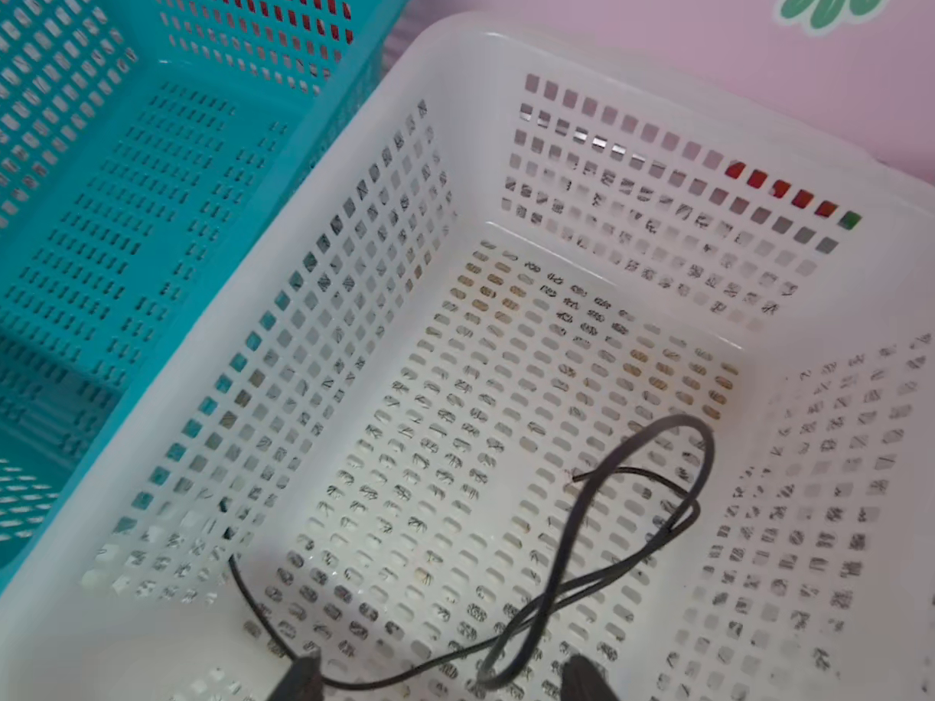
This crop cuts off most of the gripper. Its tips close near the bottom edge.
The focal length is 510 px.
Q1. Tell me the sideways distance I'd have to cover to line up with the white basket at (55, 687). (in metres)
A1. 0.134 meters left

Q2. How far is the white basket at (55, 687) from me, looking through this camera (metres)?
A2. 0.181 meters

